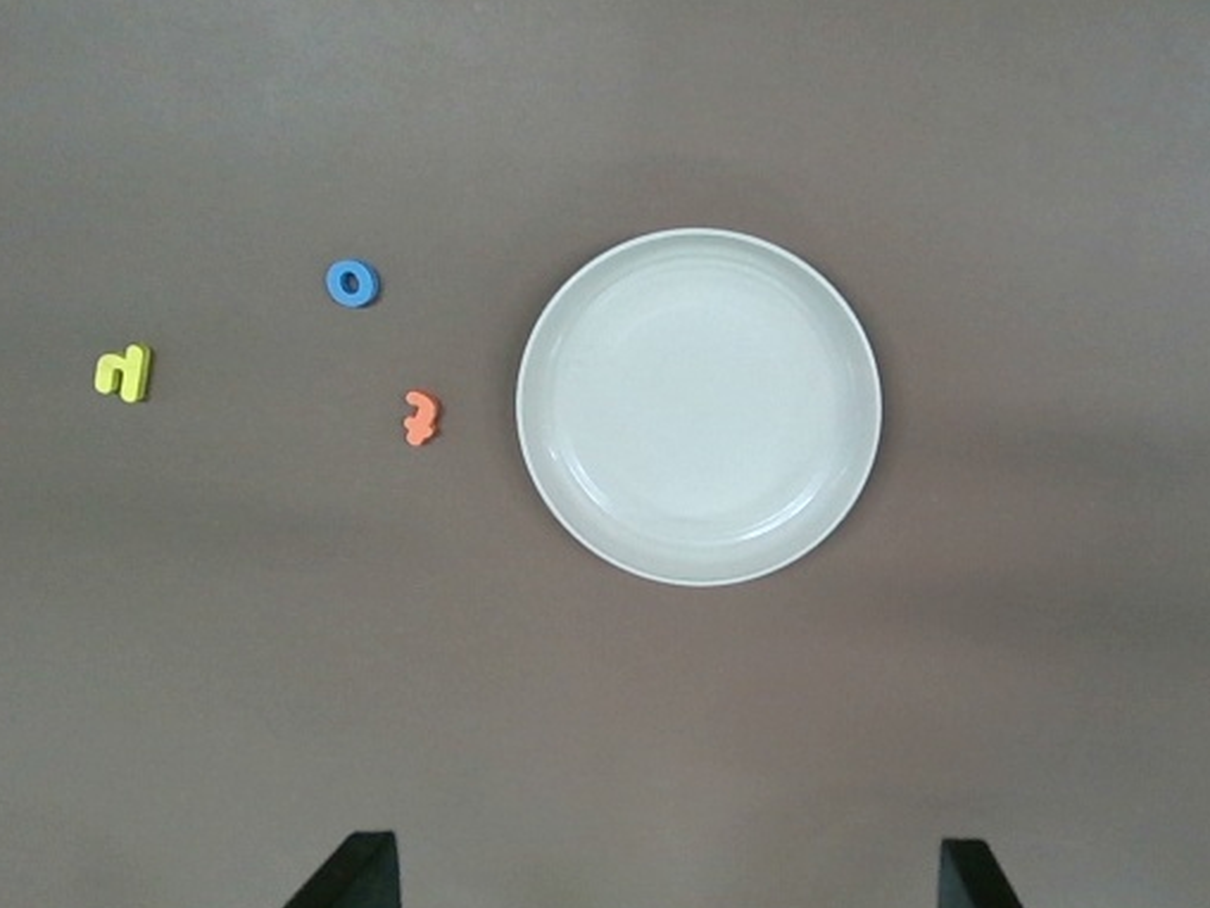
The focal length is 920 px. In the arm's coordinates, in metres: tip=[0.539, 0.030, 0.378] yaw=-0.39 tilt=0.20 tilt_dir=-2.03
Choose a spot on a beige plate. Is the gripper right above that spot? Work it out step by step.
Beige plate: at (700, 407)
Spot straight below the gripper: (721, 420)
Offset right in the picture ≈ -0.012 m
Offset up in the picture ≈ 0.007 m
Picture right, in the arm's axes = (cos(yaw), sin(yaw)) = (cos(-0.39), sin(-0.39)) = (0.925, -0.380)
Picture up, in the arm's axes = (-sin(yaw), cos(yaw)) = (0.380, 0.925)
Move = offset right × picture right + offset up × picture up = -0.012 × (0.925, -0.380) + 0.007 × (0.380, 0.925) = (-0.008, 0.011) m
New position = tip + move = (0.539, 0.030) + (-0.008, 0.011) = (0.531, 0.041) m
Length of the move = √((-0.008)² + 0.011²) = 0.014 m
Lined up (within 0.02 m)? 0.014 < 0.02, so yes
